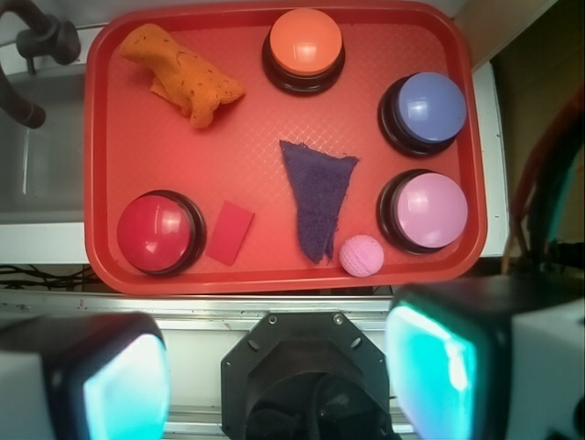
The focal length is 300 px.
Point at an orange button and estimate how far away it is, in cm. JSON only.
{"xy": [305, 46], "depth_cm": 28.8}
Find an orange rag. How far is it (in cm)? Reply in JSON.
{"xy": [182, 73], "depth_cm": 26.3}
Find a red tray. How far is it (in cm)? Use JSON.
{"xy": [247, 165], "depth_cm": 31.1}
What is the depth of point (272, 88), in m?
0.317
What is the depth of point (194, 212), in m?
0.297
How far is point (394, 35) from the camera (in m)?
0.326
